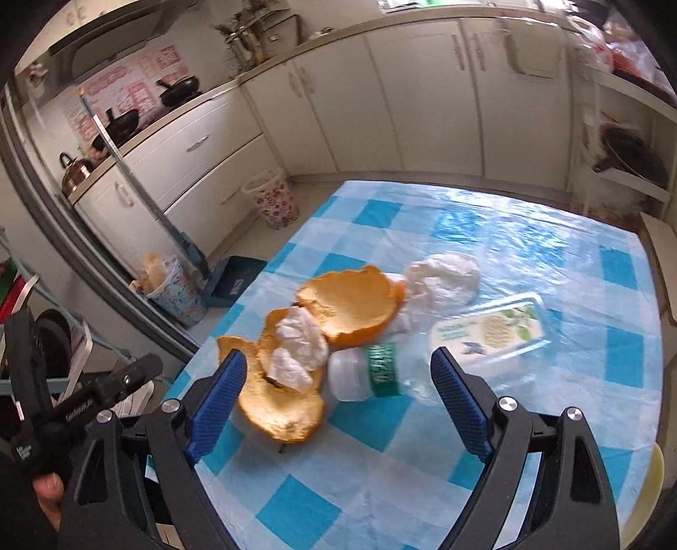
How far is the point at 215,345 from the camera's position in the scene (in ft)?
0.93

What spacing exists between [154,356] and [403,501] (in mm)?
218

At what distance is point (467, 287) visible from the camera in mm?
224

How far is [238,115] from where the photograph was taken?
1.08m

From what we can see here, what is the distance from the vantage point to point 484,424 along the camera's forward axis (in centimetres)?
6.2

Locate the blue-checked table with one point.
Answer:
[564, 380]

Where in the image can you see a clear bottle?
(363, 372)

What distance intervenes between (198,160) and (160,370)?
46.32 inches

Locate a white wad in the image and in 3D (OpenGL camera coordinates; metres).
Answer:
(440, 275), at (0.095, 0.008, -0.231)

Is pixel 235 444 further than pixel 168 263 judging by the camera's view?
No

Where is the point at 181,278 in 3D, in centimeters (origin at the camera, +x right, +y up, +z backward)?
(-61.6, 2.2, -88.4)

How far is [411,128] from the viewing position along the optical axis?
0.89 m

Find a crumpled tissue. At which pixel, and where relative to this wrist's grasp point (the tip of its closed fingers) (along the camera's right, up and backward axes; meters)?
(300, 351), offset (-0.034, -0.021, -0.086)

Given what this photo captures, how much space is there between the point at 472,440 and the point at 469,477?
0.12m

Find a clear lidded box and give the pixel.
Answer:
(491, 334)

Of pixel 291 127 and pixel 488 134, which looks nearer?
pixel 488 134

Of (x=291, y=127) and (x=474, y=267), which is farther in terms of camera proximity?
(x=291, y=127)

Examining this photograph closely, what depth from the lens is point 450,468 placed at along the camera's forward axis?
138 mm

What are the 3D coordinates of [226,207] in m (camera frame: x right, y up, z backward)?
(-0.570, 0.385, -1.190)

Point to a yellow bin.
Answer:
[647,486]

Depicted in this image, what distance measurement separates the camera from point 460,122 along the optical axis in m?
0.76

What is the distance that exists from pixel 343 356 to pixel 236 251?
1.20m

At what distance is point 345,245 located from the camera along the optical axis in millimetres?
325
